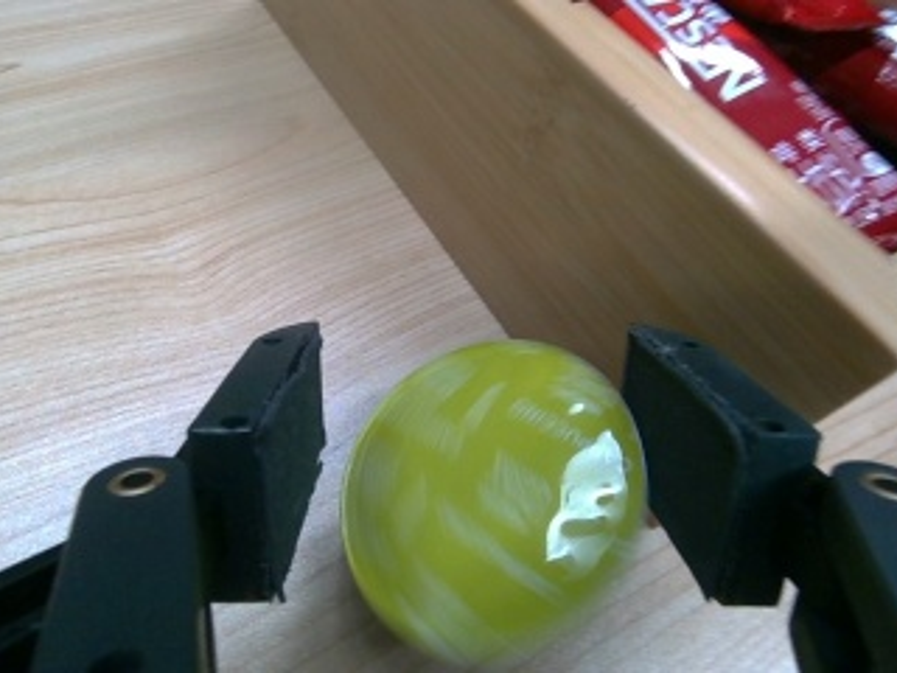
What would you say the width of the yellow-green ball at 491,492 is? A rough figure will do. 4 cm
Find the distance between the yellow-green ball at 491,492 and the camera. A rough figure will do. 8 cm
